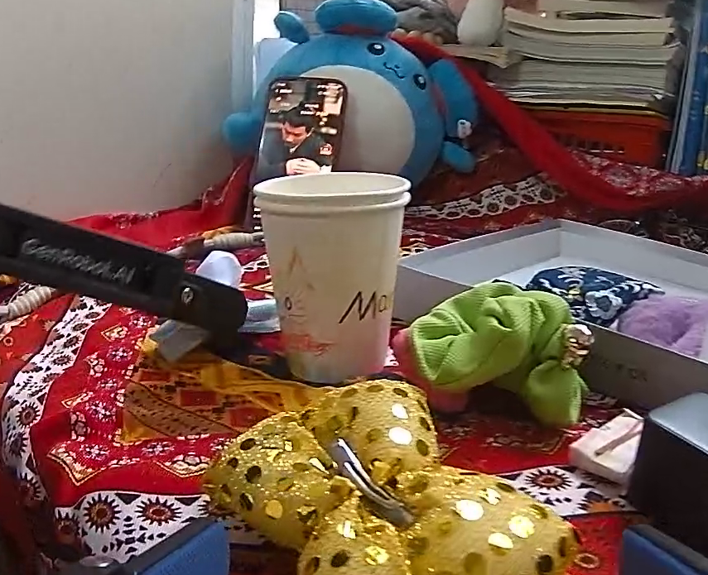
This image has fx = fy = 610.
Is a paper cup in the frame?
yep
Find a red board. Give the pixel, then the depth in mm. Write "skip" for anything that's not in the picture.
skip
Less than 300 mm from the camera: is that where the spot at pixel <453, 517> is?
yep
Find the depth of the gold sequin bow @ <392, 536>. Use a full sentence. Write "skip" for anything that's not in the picture.
The camera sees the gold sequin bow @ <392, 536> at a depth of 147 mm.
